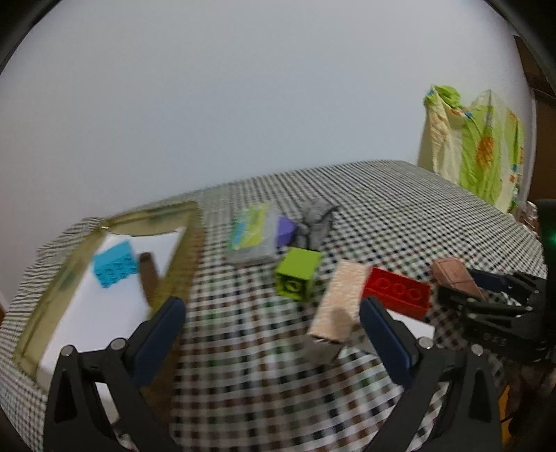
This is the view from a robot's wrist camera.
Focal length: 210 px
[INFO] the green cube physical width: 0.030 m
[INFO] estimated 3D distance, the green cube near (294, 272) to the purple block near (286, 226): 0.085 m
[INFO] the green cube estimated length: 0.043 m
[INFO] closer to camera (the purple block vs the green cube): the green cube
[INFO] depth reading for the blue toy brick near (114, 264): 0.191 m
